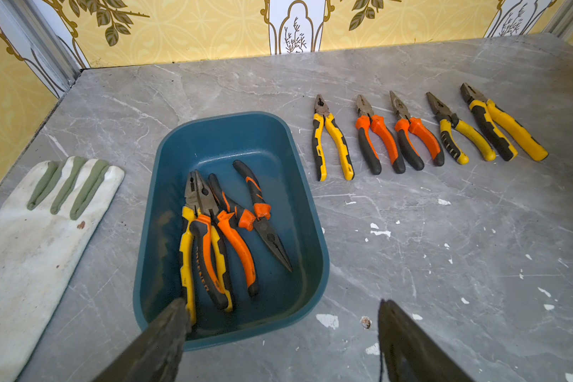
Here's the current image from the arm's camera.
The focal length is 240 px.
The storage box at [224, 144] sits two hundred seventy-seven millimetres from the gripper's fingertips.
